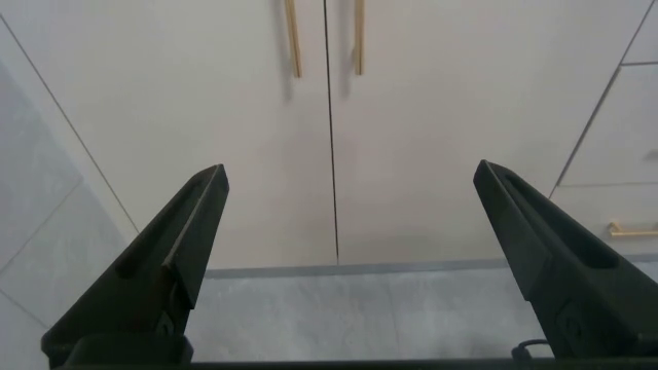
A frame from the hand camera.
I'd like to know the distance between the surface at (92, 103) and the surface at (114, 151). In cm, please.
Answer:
About 8 centimetres.
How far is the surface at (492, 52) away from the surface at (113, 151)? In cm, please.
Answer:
About 54 centimetres.
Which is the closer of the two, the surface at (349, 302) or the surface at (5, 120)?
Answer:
The surface at (5, 120).
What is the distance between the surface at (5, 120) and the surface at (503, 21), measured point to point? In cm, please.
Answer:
About 64 centimetres.
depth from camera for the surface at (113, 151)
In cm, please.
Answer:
About 49 centimetres.
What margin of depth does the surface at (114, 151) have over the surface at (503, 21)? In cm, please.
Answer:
About 11 centimetres.
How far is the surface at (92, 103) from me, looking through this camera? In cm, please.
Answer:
About 44 centimetres.
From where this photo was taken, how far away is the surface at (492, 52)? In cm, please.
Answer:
About 41 centimetres.
